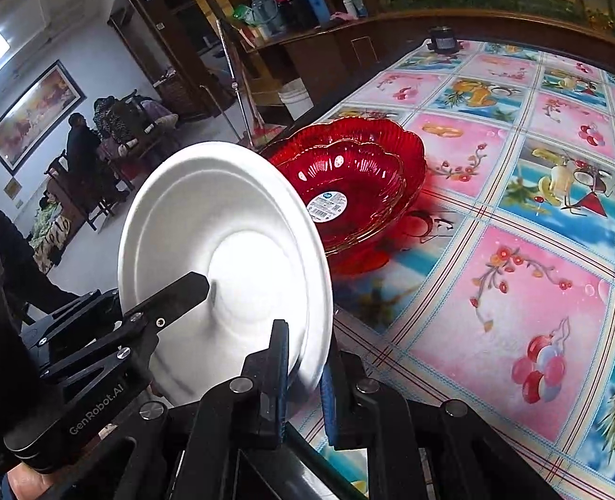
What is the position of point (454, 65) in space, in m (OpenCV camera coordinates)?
(0.281, -0.347, 0.414)

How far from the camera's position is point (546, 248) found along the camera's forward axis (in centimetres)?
17.2

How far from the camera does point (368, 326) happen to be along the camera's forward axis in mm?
199

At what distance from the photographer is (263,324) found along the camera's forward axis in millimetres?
149

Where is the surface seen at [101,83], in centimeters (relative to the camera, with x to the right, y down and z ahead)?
(-322.3, -265.6, 317.2)

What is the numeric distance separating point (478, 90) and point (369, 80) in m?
0.22

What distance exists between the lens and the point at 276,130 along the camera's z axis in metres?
2.25

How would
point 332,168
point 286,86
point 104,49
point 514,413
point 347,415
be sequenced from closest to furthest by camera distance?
point 347,415 < point 514,413 < point 332,168 < point 286,86 < point 104,49

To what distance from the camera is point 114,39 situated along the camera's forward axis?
2971 mm

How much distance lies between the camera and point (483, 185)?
0.770 ft

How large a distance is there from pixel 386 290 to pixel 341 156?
0.17 metres

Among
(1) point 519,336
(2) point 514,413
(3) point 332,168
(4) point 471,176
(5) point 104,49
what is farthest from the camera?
(5) point 104,49

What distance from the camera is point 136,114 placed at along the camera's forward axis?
8.162 ft

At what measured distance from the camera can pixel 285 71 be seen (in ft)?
6.45

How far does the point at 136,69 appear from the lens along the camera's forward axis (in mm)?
3472

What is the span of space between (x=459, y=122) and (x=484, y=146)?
6.1 cm

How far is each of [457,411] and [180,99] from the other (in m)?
4.38

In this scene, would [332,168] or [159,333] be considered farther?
[332,168]

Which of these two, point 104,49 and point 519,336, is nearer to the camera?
point 519,336

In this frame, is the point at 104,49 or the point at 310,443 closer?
the point at 310,443

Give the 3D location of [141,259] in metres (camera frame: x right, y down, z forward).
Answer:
(-0.099, 0.005, 0.153)

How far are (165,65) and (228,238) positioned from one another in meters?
4.97

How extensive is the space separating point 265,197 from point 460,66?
52.0 cm
